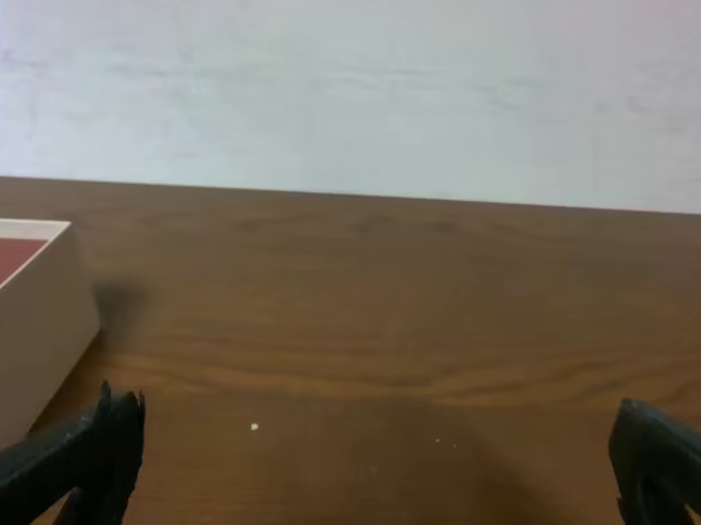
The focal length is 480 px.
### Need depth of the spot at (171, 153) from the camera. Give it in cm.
60.3

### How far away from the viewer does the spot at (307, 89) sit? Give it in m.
0.552

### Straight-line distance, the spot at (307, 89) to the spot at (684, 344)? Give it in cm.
45.8

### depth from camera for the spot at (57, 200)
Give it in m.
0.570

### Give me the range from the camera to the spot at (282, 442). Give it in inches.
11.4

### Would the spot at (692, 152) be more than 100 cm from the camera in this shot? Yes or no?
no

